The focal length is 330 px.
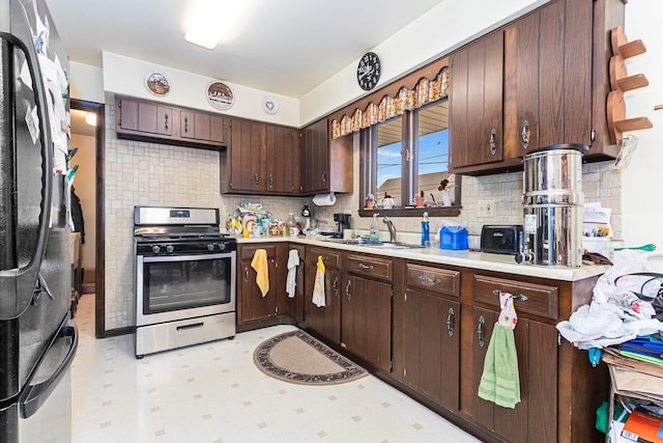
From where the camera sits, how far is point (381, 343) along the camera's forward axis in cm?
230

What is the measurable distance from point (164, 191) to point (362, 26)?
252 centimetres

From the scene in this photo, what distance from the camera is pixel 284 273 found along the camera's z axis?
3.53 m

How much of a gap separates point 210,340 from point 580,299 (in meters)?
2.84

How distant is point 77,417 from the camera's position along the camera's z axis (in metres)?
1.90

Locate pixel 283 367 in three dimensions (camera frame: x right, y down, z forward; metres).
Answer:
(-0.37, 1.11, 2.53)

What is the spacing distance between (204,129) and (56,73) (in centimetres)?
237

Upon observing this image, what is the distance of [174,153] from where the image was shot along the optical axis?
141 inches

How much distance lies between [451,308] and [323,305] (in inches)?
54.6

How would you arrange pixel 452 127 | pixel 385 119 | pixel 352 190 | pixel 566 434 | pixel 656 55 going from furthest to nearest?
pixel 352 190, pixel 385 119, pixel 452 127, pixel 656 55, pixel 566 434

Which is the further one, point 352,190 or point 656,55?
point 352,190

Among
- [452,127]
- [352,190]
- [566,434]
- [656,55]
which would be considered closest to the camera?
[566,434]

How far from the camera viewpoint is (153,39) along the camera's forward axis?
2760 mm

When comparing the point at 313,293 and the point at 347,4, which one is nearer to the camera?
the point at 347,4

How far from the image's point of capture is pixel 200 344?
3.04 meters

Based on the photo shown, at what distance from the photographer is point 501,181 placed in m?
2.23

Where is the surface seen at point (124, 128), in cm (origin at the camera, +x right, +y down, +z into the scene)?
(-193, -87, 310)

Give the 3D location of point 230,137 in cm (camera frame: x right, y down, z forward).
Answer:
(-110, -92, 362)

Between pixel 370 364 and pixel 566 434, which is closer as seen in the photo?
pixel 566 434

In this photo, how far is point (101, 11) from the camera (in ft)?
7.83

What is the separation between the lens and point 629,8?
171 cm

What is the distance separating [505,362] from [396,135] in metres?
2.25

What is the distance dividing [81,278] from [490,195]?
5.51 m
